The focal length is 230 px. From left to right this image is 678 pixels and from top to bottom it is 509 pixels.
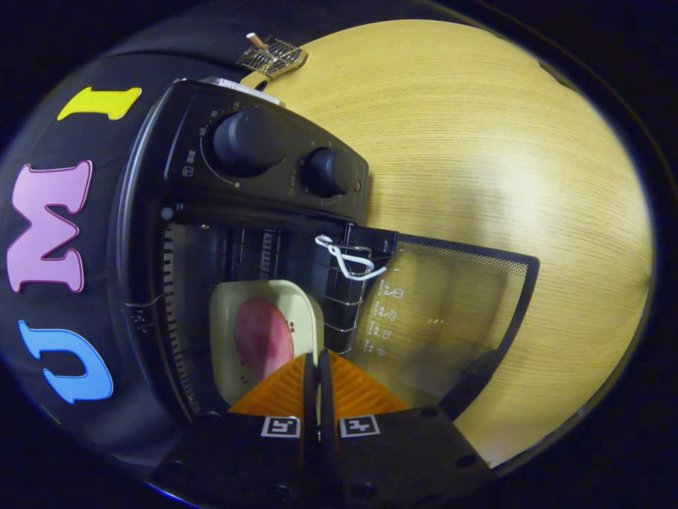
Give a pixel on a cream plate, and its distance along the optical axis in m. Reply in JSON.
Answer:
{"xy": [231, 311], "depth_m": 0.203}

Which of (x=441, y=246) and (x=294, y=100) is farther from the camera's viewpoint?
(x=294, y=100)

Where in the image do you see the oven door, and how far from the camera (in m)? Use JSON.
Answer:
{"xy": [450, 311], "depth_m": 0.180}

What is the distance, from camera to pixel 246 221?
0.11 meters

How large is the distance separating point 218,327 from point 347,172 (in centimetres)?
19.9

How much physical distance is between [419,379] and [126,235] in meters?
0.26

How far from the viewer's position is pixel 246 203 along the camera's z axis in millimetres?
102

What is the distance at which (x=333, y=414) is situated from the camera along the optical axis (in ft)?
0.24

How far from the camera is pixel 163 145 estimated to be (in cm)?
6.1

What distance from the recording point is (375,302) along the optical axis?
22.4 centimetres

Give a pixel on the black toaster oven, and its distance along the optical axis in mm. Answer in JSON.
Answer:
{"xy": [252, 206], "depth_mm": 107}

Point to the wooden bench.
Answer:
(491, 141)

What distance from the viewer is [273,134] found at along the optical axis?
0.09 m

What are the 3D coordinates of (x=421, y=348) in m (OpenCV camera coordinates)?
(0.080, 0.100, 0.194)

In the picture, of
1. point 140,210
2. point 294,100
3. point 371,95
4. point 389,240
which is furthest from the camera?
point 294,100

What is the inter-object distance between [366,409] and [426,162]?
216 mm

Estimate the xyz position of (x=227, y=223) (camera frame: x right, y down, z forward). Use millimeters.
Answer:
(-53, -17, 101)

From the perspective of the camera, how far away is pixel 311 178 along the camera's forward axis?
0.428 ft

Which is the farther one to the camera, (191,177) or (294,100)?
(294,100)

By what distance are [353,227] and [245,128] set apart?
11.8cm

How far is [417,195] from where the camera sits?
19.7cm
